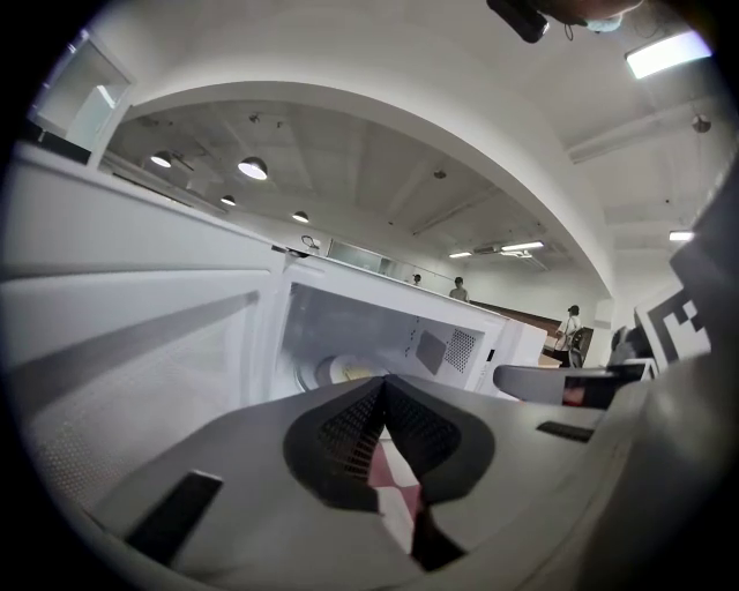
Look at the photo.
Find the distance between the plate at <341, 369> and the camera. 33 centimeters
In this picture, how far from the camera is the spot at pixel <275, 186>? 364 centimeters
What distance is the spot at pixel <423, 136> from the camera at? 102 centimeters
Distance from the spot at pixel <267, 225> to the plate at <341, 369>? 534 centimeters
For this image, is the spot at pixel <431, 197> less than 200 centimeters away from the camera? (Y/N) N
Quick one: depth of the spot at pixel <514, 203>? 232 centimeters
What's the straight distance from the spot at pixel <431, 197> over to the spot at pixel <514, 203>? 150 centimeters
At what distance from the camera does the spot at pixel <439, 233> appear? 428 centimeters
